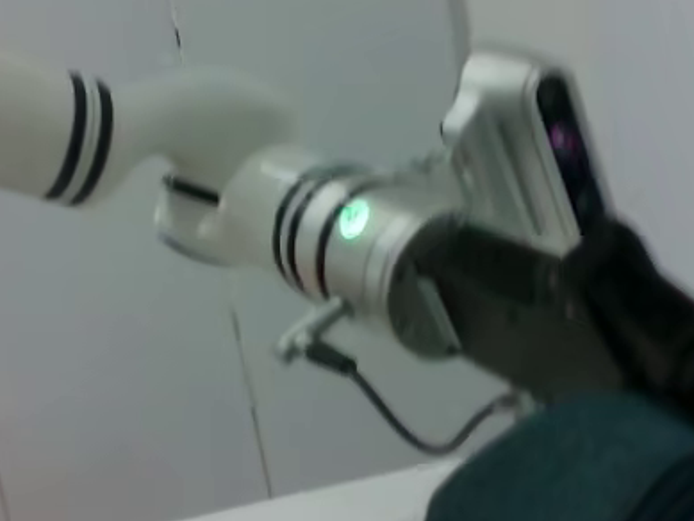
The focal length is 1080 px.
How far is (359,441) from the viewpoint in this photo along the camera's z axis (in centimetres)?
154.5

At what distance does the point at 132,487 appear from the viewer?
1.552 m

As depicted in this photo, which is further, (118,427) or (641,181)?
(118,427)

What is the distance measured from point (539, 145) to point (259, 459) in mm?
1185

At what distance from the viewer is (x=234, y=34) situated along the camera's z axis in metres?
1.439

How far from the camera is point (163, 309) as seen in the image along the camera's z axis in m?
1.502

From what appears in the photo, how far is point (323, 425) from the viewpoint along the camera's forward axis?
1540 mm

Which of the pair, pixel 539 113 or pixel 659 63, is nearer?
pixel 539 113

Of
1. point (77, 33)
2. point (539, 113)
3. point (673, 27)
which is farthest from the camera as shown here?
point (77, 33)

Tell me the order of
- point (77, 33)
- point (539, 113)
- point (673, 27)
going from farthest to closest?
point (77, 33)
point (673, 27)
point (539, 113)

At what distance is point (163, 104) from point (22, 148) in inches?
2.73

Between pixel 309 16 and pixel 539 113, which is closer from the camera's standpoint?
pixel 539 113

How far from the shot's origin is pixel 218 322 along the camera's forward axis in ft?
4.946

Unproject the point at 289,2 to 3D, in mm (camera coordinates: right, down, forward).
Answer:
(-76, -342, 1434)

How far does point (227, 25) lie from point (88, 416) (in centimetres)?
58.2

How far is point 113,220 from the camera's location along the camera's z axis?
147.5 cm

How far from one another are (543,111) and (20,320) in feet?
3.962

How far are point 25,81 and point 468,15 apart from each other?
99.3cm

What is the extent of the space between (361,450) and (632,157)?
27.93 inches

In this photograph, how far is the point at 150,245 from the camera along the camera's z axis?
4.867ft

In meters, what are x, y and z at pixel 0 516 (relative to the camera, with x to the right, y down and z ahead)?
(-0.500, 0.370, 1.553)

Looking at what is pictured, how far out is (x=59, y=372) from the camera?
1.515 meters

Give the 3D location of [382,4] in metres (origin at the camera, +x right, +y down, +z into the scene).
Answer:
(0.047, -0.339, 1.437)
